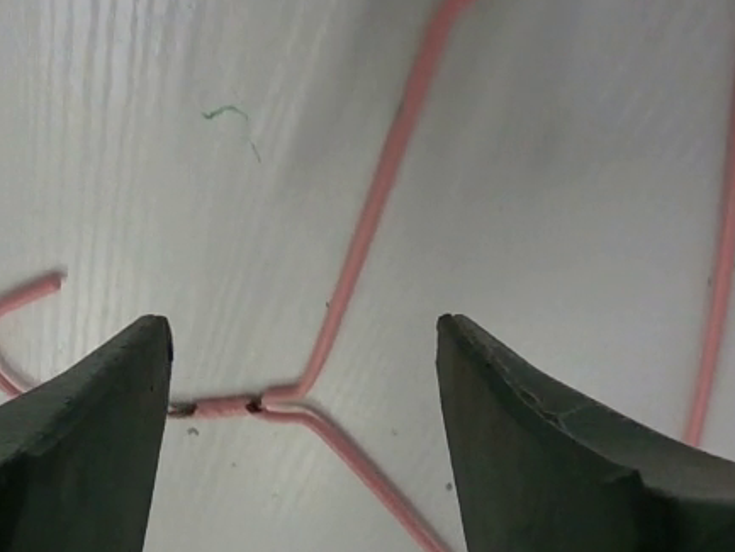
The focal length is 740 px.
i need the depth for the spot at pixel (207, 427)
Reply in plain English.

The spot at pixel (207, 427) lies at roughly 0.247 m from the camera.

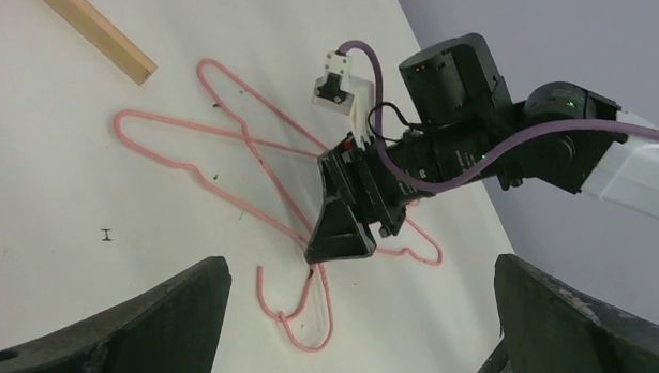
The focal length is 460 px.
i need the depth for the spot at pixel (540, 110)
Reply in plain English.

The spot at pixel (540, 110) lies at roughly 0.339 m from the camera.

